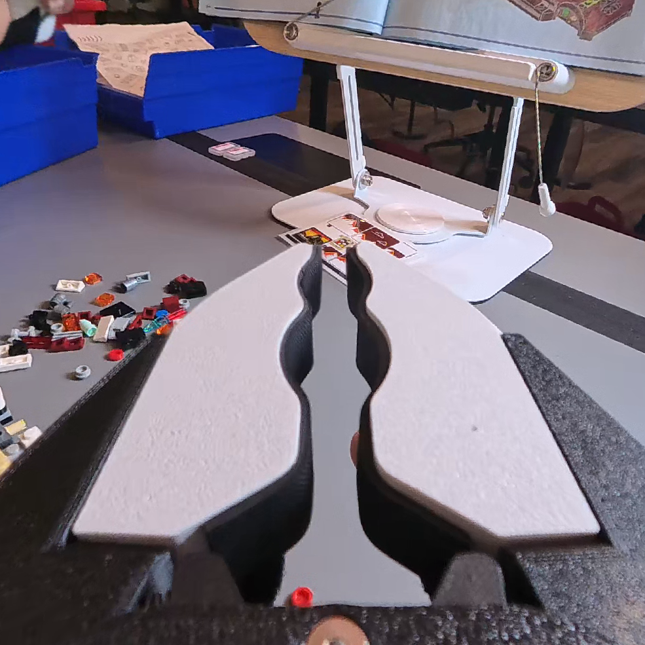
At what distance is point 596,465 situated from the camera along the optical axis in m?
0.072

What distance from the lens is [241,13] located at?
41.3 centimetres

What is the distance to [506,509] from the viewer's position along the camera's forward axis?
6.7 cm

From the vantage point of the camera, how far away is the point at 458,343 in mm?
93

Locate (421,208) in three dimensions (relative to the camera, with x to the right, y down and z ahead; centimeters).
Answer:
(9.5, -11.0, 48.8)

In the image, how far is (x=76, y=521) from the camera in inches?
2.68

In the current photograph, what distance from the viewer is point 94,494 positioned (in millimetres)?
71

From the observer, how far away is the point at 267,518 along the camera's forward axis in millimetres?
72

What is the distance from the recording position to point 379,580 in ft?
0.702

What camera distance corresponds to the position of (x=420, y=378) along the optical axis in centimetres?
8.7
